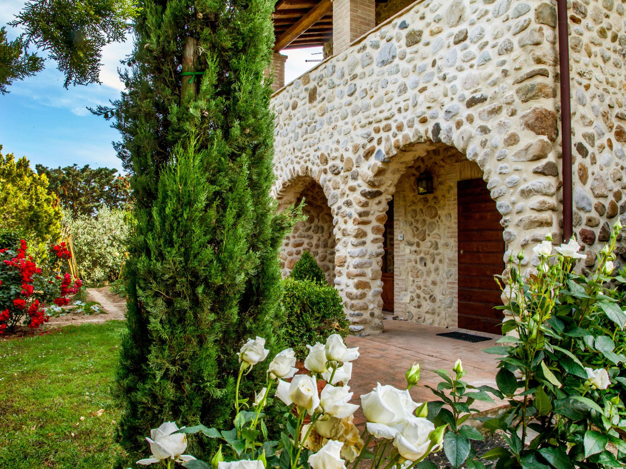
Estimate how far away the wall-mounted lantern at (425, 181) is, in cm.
633.6
